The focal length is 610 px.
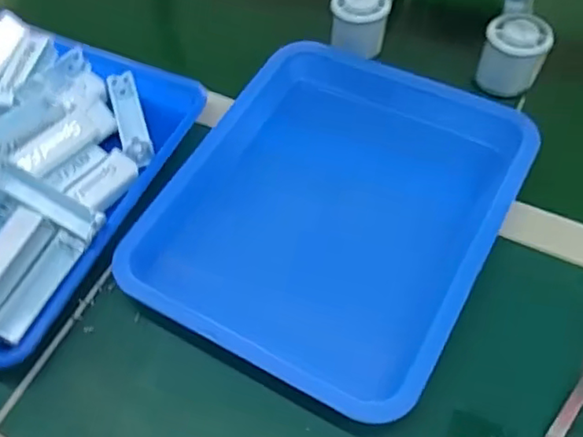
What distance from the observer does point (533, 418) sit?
0.454 meters

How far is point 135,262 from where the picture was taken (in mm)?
502

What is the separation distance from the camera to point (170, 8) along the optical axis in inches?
44.16

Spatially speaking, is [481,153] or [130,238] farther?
[481,153]

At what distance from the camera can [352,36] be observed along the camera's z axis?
2.189 ft

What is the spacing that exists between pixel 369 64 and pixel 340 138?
0.253ft

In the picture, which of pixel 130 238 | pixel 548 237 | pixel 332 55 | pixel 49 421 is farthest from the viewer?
pixel 332 55

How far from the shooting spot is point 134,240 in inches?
19.61

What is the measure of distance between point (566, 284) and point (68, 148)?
439 mm

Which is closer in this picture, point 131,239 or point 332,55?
point 131,239

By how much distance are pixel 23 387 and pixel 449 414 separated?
0.329 meters

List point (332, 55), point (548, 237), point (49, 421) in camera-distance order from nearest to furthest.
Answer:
point (49, 421)
point (548, 237)
point (332, 55)

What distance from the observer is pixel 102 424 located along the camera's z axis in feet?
1.451

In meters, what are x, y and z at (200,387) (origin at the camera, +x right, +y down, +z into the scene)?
(-0.071, 0.132, 0.460)

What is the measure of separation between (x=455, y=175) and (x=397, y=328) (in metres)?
0.166

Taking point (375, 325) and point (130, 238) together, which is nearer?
point (130, 238)

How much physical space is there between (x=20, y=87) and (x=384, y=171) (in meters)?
0.376

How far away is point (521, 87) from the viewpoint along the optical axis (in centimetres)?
65.5

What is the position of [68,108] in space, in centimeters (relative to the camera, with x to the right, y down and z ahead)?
(-20.4, -10.1, 54.0)

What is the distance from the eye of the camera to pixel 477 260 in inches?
19.46

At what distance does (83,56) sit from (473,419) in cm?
50.8

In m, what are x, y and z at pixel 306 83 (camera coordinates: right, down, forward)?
(0.013, -0.134, 0.628)

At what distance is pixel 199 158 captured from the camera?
555 millimetres
